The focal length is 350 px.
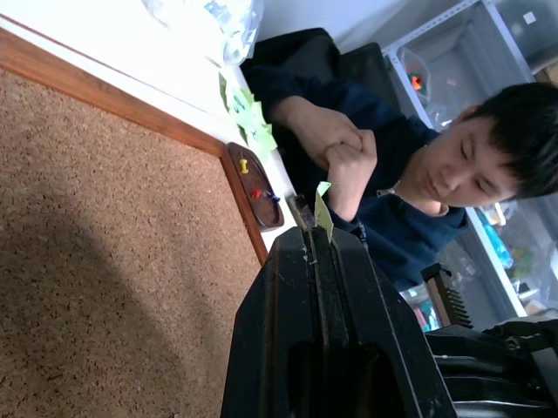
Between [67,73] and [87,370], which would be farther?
[67,73]

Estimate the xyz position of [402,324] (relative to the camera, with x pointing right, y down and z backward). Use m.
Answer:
(0.022, 0.021, -0.062)

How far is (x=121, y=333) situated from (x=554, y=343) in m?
0.154

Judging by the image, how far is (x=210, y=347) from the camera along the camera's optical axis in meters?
0.168

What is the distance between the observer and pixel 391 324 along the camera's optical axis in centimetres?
6.0

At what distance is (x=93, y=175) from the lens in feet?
0.474

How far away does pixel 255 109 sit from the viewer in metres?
0.513

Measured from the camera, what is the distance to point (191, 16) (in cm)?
32.7

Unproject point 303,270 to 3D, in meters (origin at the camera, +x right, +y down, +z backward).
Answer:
(0.005, 0.012, -0.069)

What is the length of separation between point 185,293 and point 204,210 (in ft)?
0.229

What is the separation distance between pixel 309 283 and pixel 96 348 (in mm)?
86

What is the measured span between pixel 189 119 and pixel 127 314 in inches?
8.13

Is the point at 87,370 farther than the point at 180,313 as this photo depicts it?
No

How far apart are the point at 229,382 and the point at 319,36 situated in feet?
3.065

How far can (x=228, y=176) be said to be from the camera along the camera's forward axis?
0.294m

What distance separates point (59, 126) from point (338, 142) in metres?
0.488

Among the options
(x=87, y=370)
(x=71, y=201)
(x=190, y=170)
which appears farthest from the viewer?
(x=190, y=170)

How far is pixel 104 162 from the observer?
154 mm

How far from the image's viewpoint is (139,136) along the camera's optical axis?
0.625 feet

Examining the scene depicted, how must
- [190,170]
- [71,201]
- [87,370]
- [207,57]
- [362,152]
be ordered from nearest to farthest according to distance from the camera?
[87,370] < [71,201] < [190,170] < [207,57] < [362,152]

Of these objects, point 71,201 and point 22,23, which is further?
point 22,23

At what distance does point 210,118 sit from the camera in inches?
13.70

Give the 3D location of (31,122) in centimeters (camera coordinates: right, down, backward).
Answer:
(-9.2, -3.3, -12.7)
